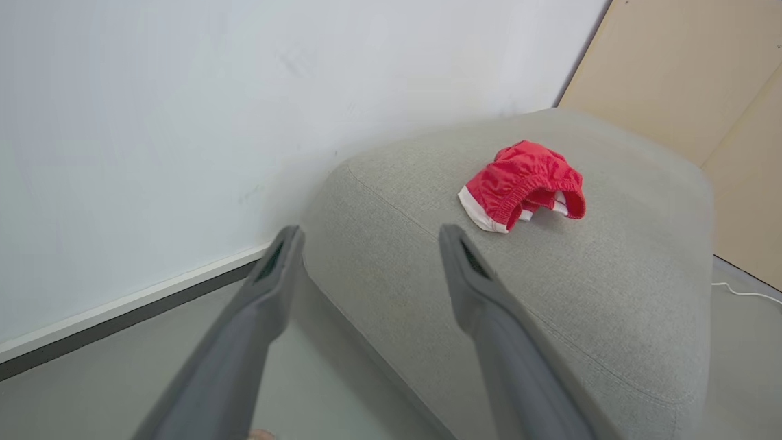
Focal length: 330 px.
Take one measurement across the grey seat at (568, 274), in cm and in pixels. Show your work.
True span ≈ 61.4 cm
Edges: (310, 274), (710, 274)
Span in the image = 710 − 310 = 400 px
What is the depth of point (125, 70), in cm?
37.6
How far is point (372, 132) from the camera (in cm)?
75.1
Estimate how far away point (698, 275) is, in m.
0.441
